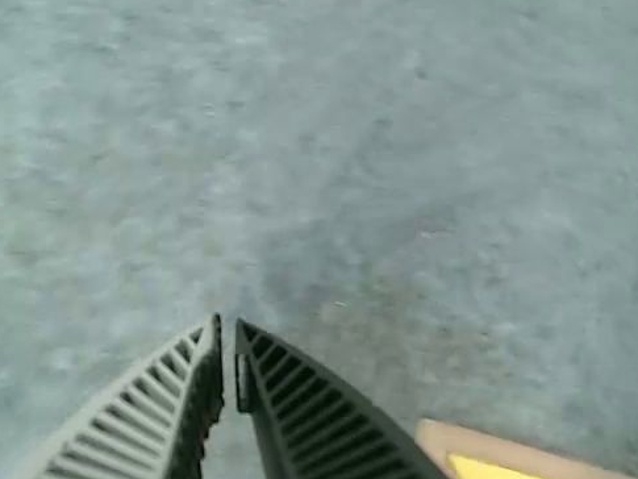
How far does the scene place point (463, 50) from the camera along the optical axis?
23.4 cm

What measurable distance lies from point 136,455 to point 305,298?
12.3 cm

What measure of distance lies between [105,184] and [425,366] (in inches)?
4.97

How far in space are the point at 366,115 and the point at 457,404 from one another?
10.8 centimetres

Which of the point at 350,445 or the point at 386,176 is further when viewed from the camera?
the point at 386,176

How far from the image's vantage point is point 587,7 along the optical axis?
25.1 centimetres

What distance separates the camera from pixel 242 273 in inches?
7.86

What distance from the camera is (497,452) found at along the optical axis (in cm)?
20.8

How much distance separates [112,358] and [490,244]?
0.139 meters

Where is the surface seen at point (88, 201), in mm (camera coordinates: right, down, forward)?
(-75, -12, 191)

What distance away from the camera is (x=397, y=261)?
0.704ft

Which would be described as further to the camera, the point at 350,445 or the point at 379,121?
the point at 379,121

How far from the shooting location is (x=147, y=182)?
196 mm

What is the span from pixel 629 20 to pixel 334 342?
18.0cm

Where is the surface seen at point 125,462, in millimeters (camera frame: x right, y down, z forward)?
(-28, 32, 84)

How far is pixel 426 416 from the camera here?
21.2cm

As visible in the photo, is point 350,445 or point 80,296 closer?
point 350,445

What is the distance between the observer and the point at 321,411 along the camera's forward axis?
0.103 meters

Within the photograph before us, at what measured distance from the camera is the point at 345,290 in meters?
0.209

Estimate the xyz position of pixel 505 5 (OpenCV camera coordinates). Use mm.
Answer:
(72, -90, 242)

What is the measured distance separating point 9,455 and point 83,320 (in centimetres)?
4.6
